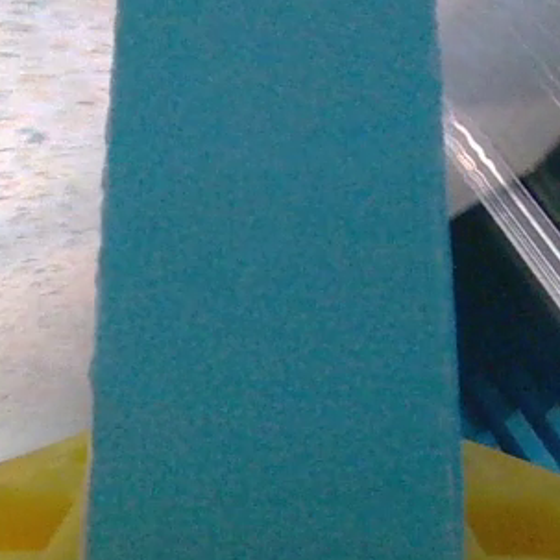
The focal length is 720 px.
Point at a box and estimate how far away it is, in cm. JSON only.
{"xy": [267, 267], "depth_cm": 5.9}
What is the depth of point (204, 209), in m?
0.060
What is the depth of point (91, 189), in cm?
24.1
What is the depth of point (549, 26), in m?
0.372
